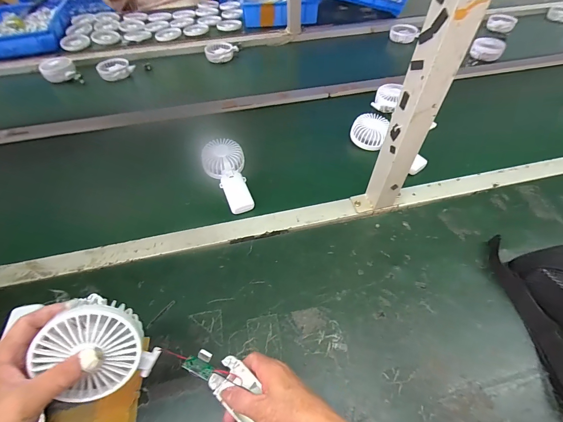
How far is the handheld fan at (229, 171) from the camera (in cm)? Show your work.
Edge pixels: (218, 138), (235, 214)
Real size: about 15.8 cm
Size in pixels = sqrt((235 - 218)^2 + (214 - 138)^2) = 78 px
Focal length: about 290 px
Depth = focal length * real size / size in pixels = 290 * 15.8 / 78 = 58.7 cm
